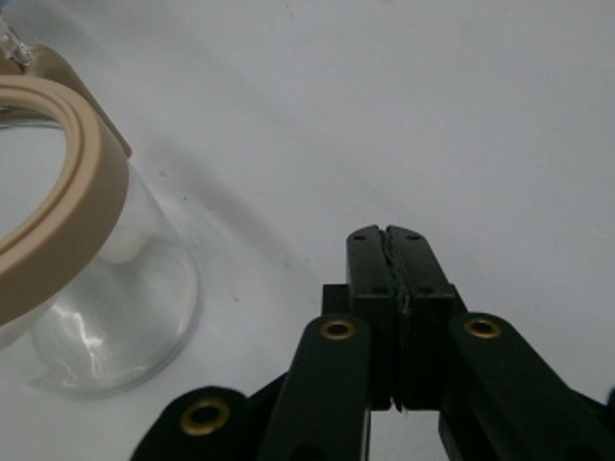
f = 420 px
How much farther into the scene does the surface at 131,112 lie than the surface at 220,241 in centimetres? Roughly is fine. Just the number. -> 5
How much farther into the scene does the surface at 239,56 lie than the jar near 45,260 in centimetres? Roughly is fine. Just the number. -> 17
How much farther into the scene does the surface at 366,114 lie than the surface at 58,392 in centimetres? Roughly is fine. Just the number. -> 7
How much farther into the scene does the surface at 335,235 lie than the surface at 108,166 in centimetres? Roughly is fine. Just the number. -> 8
Please give distance of the jar near 45,260 from the surface at 220,241. (in centimetres) Roughly is fine. Just the number. -> 10
